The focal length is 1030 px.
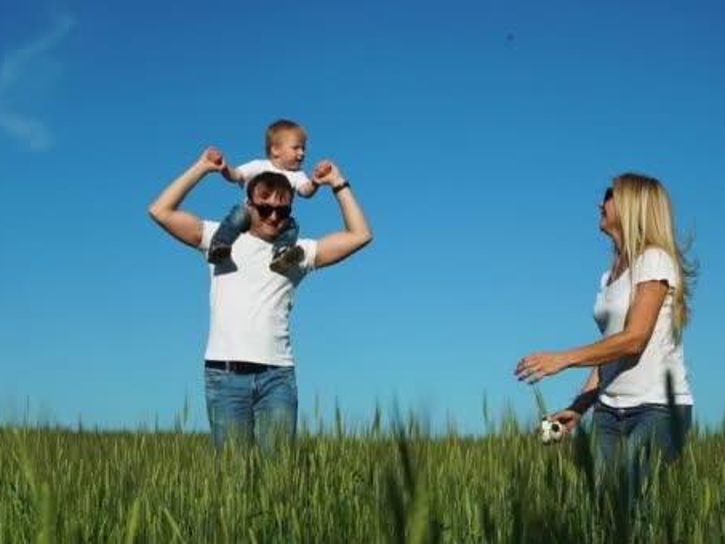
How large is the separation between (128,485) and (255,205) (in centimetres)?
168

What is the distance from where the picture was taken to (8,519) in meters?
3.40

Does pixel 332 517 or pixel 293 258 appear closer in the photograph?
pixel 332 517

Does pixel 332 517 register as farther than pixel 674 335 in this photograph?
No

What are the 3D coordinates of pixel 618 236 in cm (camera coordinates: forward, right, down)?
(481, 119, -17)

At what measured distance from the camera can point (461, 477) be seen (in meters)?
4.19

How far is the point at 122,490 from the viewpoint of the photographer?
4.20 meters

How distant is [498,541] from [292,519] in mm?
655

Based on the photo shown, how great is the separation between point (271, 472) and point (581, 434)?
2.39 m

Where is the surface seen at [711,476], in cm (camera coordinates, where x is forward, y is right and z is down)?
(591, 199, 117)

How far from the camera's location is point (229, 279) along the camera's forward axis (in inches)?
212

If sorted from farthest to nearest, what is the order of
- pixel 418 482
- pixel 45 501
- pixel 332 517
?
pixel 332 517, pixel 45 501, pixel 418 482

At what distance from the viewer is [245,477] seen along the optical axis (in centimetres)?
406

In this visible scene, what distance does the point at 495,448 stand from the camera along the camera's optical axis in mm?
4472

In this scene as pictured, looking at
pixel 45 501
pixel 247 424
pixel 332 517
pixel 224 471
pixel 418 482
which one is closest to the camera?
pixel 418 482

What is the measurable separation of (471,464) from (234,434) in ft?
3.95

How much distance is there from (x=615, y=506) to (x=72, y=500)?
2986 mm

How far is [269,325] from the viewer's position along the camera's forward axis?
5.25m

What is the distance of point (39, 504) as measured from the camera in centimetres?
136

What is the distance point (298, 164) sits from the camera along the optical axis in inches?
260

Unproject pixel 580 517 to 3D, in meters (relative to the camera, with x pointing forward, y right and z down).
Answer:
(2.60, 0.55, 0.62)

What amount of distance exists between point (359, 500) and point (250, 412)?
183 cm

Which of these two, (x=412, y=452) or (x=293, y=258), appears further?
(x=293, y=258)
